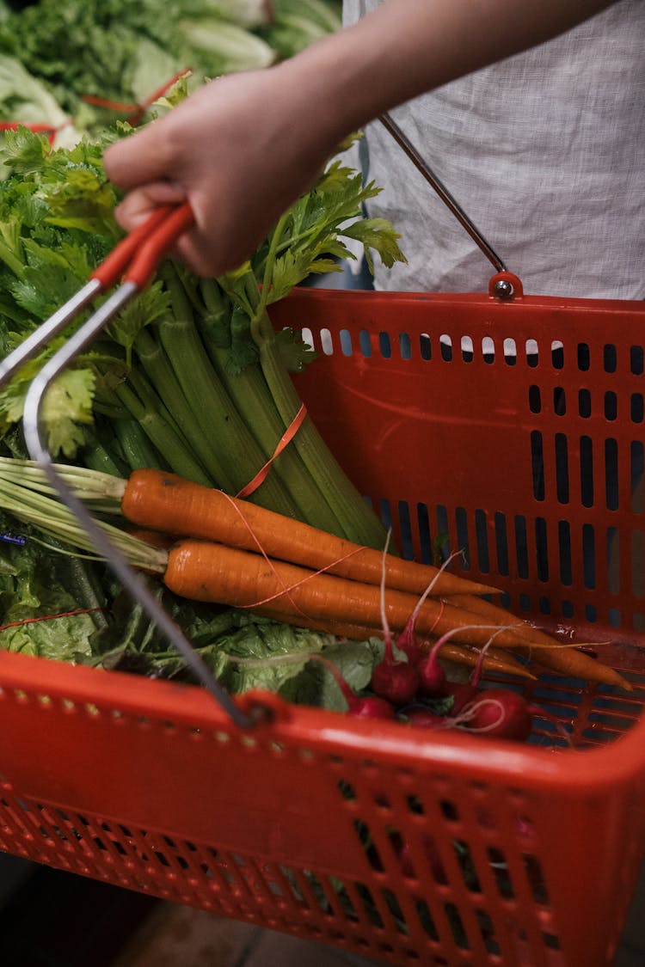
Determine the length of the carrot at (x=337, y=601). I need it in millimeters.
I'd put the carrot at (x=337, y=601) at 254 millimeters.
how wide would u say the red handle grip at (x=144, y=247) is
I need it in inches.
roughly 0.6 inches
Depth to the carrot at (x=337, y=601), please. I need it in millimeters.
Its depth is about 767 millimeters.
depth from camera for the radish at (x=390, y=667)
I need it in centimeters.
Roughly 67.4 centimeters.
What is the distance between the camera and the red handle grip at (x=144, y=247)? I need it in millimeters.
Approximately 523 millimeters.
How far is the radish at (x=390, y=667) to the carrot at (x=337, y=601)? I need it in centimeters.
Straight line: 9.9 centimeters.
